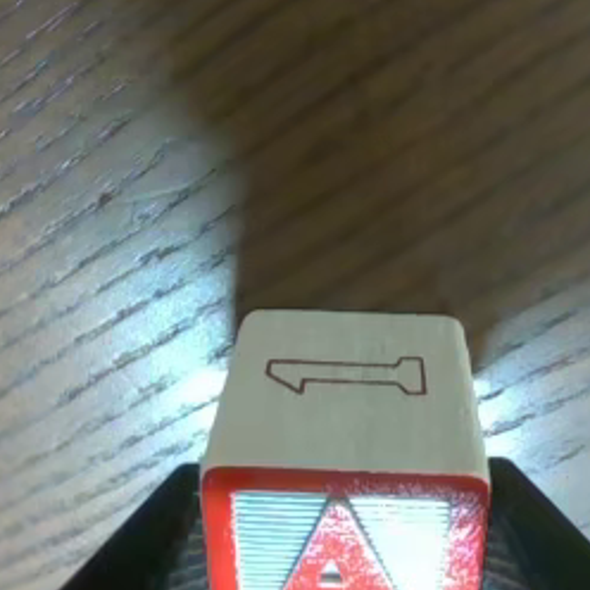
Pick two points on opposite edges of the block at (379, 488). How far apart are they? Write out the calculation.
True span ≈ 2.9 cm
Edge pixels: (203, 488), (488, 488)
Span in the image = 488 - 203 = 285 px
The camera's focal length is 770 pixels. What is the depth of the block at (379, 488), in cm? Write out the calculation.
Depth = focal length × true span / span in the image = 770 × 2.9 / 285 = 7.8 cm
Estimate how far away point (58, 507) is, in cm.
12.0
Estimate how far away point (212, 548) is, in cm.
8.1
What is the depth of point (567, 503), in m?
0.115
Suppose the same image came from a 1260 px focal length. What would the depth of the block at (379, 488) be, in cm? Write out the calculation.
Depth = focal length × true span / span in the image = 1260 × 2.9 / 285 = 12.8 cm
